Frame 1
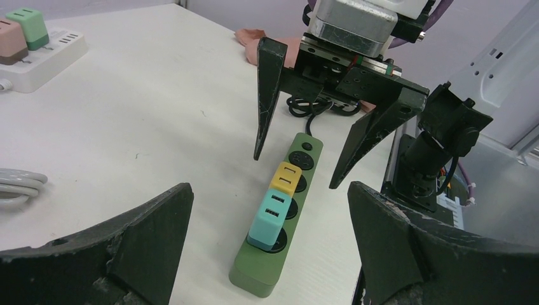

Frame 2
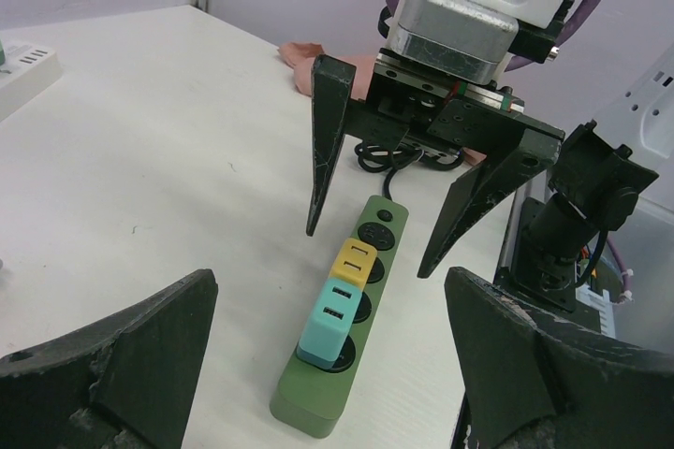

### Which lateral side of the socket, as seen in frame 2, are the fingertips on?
right

